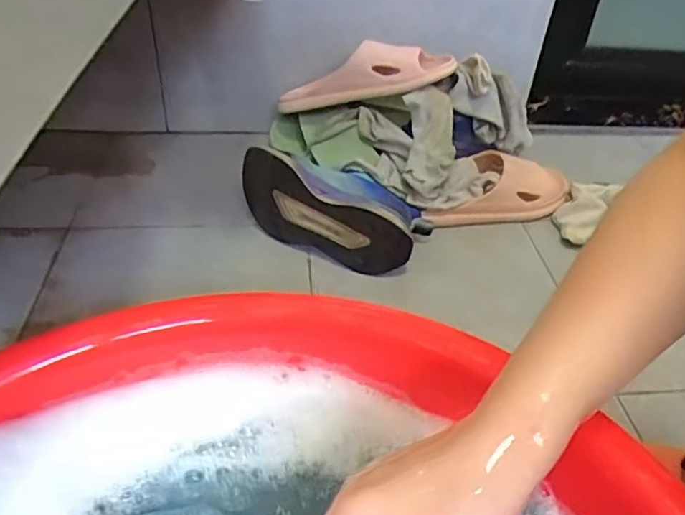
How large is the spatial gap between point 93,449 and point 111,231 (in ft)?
1.44

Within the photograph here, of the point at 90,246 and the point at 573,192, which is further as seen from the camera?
the point at 573,192

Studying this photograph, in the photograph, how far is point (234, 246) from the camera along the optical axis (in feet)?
2.41

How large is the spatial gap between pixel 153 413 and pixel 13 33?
54.9 centimetres

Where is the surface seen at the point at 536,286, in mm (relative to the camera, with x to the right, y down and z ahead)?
(245, 37, 709)

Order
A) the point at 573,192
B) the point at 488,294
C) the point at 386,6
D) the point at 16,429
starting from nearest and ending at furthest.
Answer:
the point at 16,429 < the point at 488,294 < the point at 573,192 < the point at 386,6

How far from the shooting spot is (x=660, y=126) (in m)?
1.01

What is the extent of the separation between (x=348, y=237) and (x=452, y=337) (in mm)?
296

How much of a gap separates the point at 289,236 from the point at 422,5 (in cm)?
45.1

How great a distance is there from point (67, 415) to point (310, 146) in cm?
56.3

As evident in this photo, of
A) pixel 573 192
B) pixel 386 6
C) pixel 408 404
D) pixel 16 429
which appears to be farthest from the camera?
pixel 386 6

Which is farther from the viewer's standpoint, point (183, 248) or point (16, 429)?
point (183, 248)

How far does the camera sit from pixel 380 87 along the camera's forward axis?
0.78 m

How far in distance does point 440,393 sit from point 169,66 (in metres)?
0.62

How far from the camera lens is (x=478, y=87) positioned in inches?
30.79

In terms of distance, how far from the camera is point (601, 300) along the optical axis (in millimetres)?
276

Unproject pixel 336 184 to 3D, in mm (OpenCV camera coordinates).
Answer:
(-7, -86, 682)

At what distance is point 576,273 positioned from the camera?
0.30 m

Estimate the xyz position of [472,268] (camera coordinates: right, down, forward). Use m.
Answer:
(0.169, 0.014, 0.733)

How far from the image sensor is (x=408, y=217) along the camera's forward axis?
2.291ft

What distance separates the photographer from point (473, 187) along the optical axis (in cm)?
76.8

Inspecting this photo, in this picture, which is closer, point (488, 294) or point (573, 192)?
point (488, 294)

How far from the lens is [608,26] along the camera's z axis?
1.05 metres
